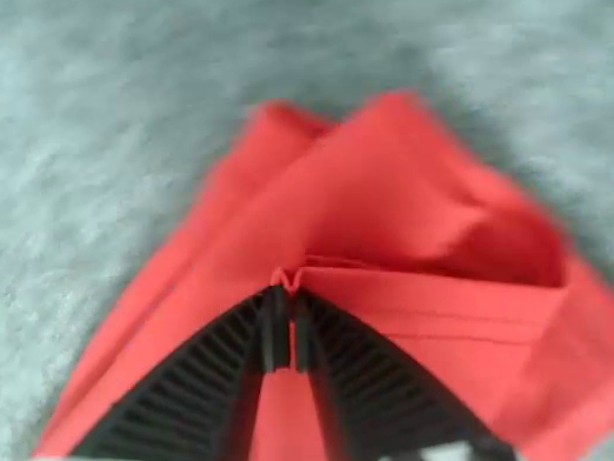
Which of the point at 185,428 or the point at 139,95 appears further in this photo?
the point at 139,95

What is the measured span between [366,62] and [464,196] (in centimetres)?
4.5

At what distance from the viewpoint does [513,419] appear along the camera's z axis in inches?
5.81

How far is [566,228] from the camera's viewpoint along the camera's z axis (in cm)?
15.3

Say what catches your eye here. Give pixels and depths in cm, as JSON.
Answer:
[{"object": "red shirt", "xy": [418, 212], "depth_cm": 13.1}]

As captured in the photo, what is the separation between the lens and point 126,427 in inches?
3.41

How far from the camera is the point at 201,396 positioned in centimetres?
9.5

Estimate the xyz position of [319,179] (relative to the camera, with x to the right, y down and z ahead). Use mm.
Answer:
(3, -13, 131)

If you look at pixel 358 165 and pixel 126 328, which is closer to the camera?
pixel 358 165

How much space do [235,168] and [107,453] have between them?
3.17 inches

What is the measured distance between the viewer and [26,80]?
5.84 inches

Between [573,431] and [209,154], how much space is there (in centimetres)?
12.7

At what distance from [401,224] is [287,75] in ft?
0.17

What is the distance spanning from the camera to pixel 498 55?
0.456 ft

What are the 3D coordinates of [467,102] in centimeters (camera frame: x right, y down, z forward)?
(4.4, -3.5, 14.3)

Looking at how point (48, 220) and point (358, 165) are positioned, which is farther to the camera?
point (48, 220)

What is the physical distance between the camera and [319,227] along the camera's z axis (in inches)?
5.35

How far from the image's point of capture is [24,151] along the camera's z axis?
15.5cm
